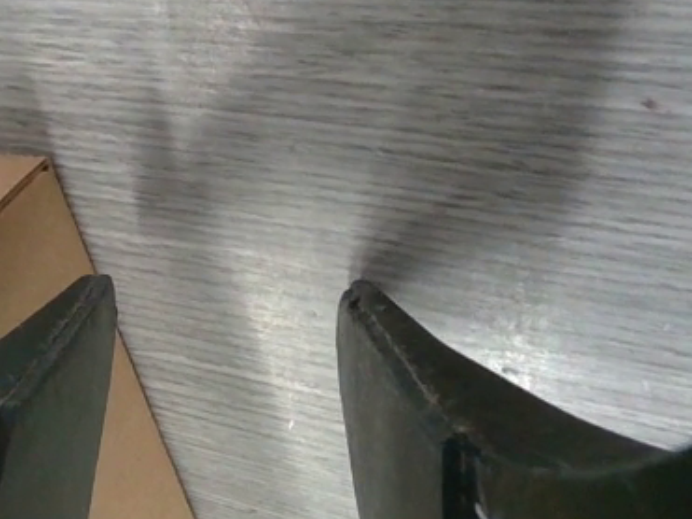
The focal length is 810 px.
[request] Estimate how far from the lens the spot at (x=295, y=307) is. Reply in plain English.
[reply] The spot at (x=295, y=307) sits 161 mm from the camera.
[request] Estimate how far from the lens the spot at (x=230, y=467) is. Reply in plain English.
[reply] The spot at (x=230, y=467) sits 208 mm from the camera.
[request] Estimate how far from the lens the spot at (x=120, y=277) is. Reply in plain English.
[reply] The spot at (x=120, y=277) sits 173 mm from the camera.
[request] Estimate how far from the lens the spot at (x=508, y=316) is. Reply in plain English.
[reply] The spot at (x=508, y=316) sits 147 mm from the camera.
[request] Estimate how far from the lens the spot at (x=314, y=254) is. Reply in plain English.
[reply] The spot at (x=314, y=254) sits 151 mm from the camera.
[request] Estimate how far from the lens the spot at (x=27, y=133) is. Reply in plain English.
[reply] The spot at (x=27, y=133) sits 152 mm from the camera.
